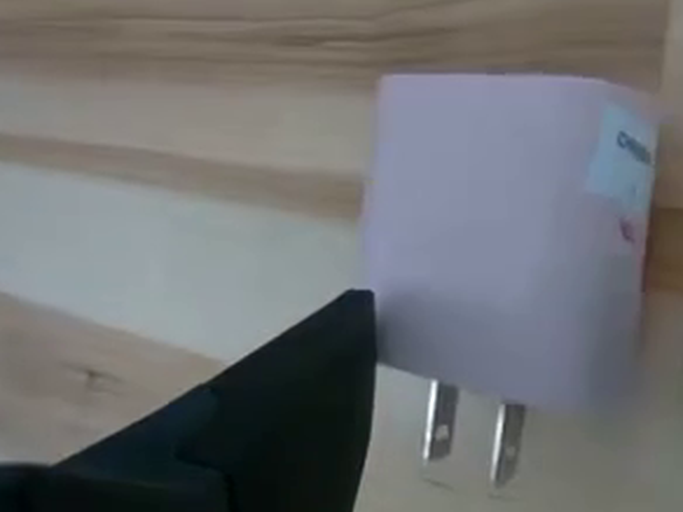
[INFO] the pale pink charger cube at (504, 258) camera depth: 9.8 centimetres
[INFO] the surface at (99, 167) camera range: 20.1 centimetres
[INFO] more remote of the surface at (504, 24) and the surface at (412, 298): The surface at (504, 24)
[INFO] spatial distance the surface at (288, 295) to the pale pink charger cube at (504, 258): 6.9 centimetres
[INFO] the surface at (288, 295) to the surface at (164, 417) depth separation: 8.5 centimetres
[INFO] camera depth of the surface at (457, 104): 10.2 centimetres
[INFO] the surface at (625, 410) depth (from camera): 11.4 centimetres
